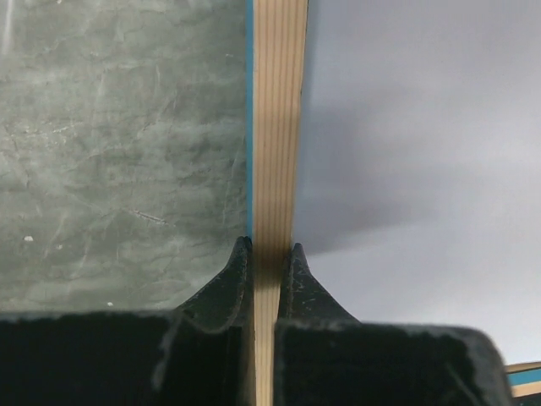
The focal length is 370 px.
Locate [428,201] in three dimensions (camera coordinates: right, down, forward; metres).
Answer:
(0.071, -0.001, 0.161)

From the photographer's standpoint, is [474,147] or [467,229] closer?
[474,147]

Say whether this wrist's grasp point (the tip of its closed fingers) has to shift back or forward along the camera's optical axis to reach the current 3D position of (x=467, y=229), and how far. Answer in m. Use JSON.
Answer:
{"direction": "forward", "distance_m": 0.023}

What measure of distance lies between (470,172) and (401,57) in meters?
0.064

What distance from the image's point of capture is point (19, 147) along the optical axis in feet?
0.422

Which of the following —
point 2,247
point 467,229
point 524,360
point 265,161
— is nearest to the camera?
point 265,161

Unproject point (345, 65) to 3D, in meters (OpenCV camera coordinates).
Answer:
(0.026, -0.048, 0.127)

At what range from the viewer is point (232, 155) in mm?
141

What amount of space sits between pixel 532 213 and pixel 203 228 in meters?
0.160

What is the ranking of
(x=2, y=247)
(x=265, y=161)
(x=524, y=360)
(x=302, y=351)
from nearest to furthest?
(x=302, y=351) < (x=265, y=161) < (x=2, y=247) < (x=524, y=360)

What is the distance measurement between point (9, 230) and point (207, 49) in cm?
10.2

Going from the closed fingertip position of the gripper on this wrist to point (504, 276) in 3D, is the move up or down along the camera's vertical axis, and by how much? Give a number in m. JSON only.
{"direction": "down", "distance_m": 0.022}

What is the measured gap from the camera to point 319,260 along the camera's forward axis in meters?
0.168

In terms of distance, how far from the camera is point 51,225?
145mm

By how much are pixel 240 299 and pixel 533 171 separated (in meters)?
0.153

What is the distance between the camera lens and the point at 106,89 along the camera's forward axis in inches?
4.83

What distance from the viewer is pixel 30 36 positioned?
0.369 ft

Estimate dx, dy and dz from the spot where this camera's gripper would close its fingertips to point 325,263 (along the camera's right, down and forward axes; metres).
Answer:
(0.023, 0.010, 0.020)

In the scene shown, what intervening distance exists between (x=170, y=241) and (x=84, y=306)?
5.3 centimetres

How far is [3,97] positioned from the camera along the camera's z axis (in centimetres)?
12.0

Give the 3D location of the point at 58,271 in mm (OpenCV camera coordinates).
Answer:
(-88, 28, 156)

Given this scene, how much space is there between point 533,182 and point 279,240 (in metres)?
0.126

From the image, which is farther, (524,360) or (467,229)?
(524,360)

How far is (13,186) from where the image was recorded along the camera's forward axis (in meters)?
0.135

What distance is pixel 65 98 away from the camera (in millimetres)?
122

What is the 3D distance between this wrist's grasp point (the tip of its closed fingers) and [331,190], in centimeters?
3.3

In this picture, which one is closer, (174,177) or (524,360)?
(174,177)
